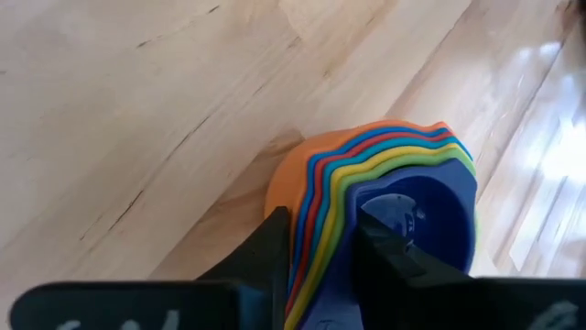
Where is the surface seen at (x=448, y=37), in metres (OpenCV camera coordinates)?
(0.119, -0.098, 0.224)

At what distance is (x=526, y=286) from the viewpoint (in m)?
0.04

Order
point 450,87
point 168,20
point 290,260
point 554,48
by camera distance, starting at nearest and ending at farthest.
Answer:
point 290,260, point 168,20, point 450,87, point 554,48

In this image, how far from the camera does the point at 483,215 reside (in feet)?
0.90

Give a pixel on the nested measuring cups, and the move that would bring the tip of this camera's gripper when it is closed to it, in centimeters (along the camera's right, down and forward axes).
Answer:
(385,211), offset (2.3, -0.3, -0.3)

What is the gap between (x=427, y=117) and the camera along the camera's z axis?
0.22m

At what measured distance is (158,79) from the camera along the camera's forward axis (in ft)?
0.40

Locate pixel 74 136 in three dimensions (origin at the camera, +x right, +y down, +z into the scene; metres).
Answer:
(-0.081, -0.011, 0.110)

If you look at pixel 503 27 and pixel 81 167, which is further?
pixel 503 27

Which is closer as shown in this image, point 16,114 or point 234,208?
point 16,114

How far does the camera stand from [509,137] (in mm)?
288

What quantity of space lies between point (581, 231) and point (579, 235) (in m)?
0.01

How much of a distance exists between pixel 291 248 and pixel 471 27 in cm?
24.8

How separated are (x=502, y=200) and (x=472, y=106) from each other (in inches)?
4.25

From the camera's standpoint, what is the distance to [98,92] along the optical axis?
112 millimetres

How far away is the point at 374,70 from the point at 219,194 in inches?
4.83

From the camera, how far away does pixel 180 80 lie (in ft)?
0.42

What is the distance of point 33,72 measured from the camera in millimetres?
102
